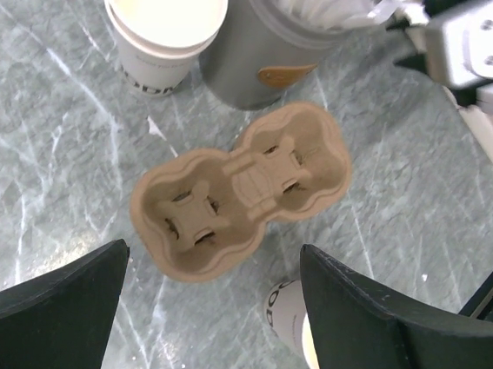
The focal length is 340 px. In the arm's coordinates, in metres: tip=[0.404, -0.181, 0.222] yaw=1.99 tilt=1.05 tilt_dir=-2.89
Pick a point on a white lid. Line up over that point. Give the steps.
White lid: pixel (171, 23)
Going straight down, the gripper lands at: (171, 254)
Gap right in the picture ≈ -0.015 m
Gap up in the picture ≈ 0.161 m
Picture right, in the arm's axes = (cos(yaw), sin(yaw)) = (cos(1.99), sin(1.99)) = (-0.407, 0.913)
Picture up, in the arm's axes = (-sin(yaw), cos(yaw)) = (-0.913, -0.407)
Move = gap right * picture right + gap up * picture up = -0.015 * (-0.407, 0.913) + 0.161 * (-0.913, -0.407) = (-0.141, -0.079) m
Target = tip + move = (0.404, -0.181) + (-0.141, -0.079) = (0.263, -0.260) m
Length of the move = sqrt((-0.141)^2 + (-0.079)^2) = 0.162 m
Already lined up (within 0.02 m)? 0.162 >= 0.02, so no
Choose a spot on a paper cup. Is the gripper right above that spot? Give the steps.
Paper cup: pixel (285, 307)
Going straight down, the gripper lands at: (171, 254)
Gap right in the picture ≈ 0.105 m
Gap up in the picture ≈ -0.047 m
Picture right, in the arm's axes = (cos(yaw), sin(yaw)) = (cos(1.99), sin(1.99)) = (-0.407, 0.913)
Picture up, in the arm's axes = (-sin(yaw), cos(yaw)) = (-0.913, -0.407)
Move = gap right * picture right + gap up * picture up = 0.105 * (-0.407, 0.913) + (-0.047) * (-0.913, -0.407) = (0.000, 0.115) m
Target = tip + move = (0.404, -0.181) + (0.000, 0.115) = (0.404, -0.066) m
Length of the move = sqrt(0.000^2 + 0.115^2) = 0.115 m
Lined up (within 0.02 m)? 0.115 >= 0.02, so no
